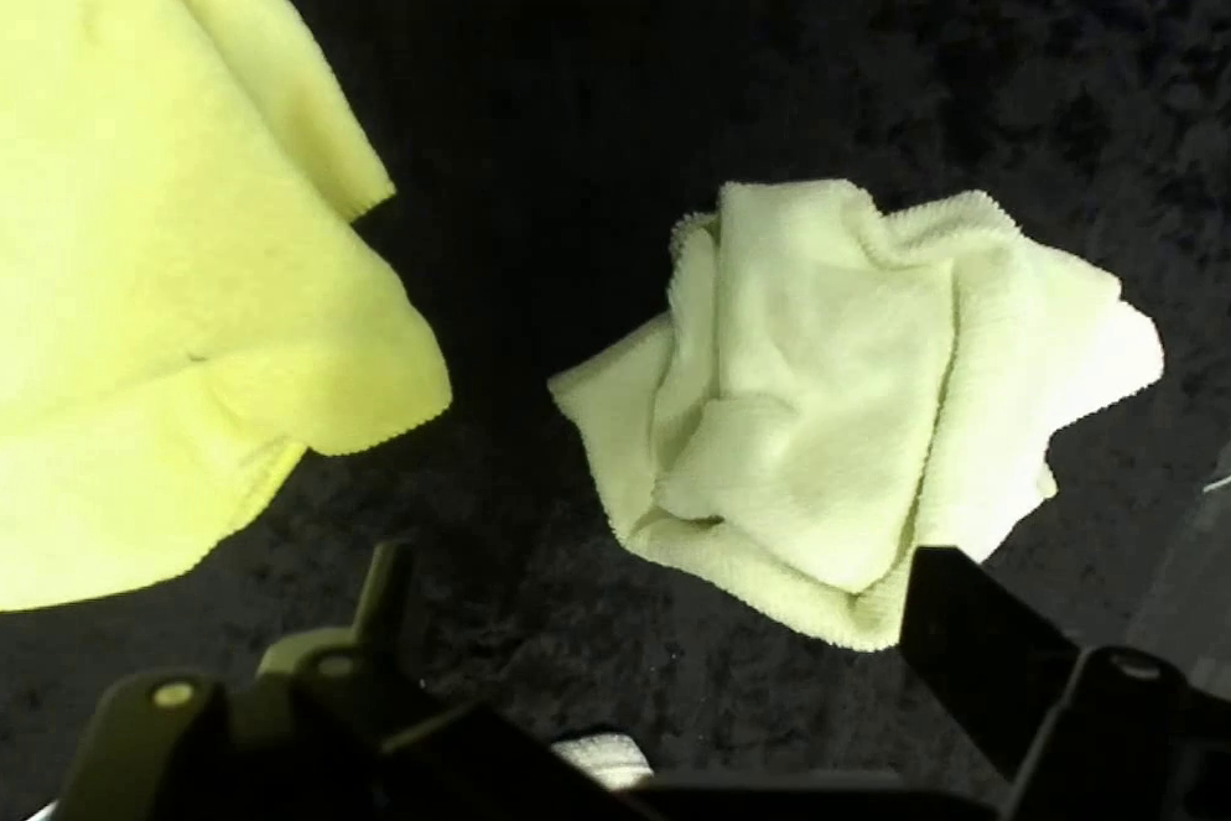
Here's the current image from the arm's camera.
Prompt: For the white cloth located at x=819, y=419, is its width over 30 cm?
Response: no

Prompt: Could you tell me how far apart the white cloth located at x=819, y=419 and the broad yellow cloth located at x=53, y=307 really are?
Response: 19.7 cm

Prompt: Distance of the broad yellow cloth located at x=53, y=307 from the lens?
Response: 21.8 cm

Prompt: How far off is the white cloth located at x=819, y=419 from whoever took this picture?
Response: 24.5 cm

